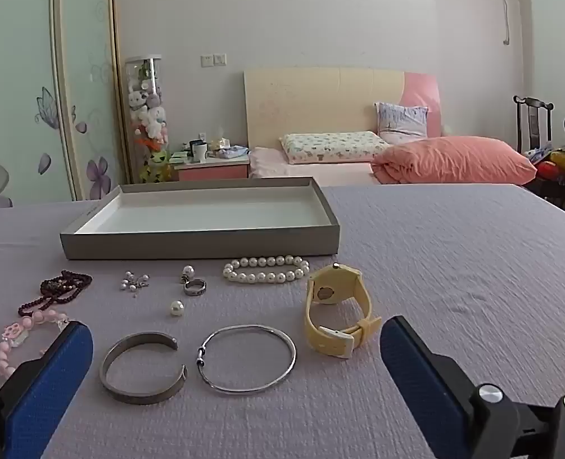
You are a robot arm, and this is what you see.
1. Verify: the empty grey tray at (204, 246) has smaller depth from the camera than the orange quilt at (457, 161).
yes
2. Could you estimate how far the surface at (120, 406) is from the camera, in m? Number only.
0.19
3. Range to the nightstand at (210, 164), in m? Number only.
2.08
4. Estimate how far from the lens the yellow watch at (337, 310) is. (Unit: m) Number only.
0.29
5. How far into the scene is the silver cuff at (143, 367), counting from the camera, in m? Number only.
0.22
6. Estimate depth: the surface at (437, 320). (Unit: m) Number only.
0.27
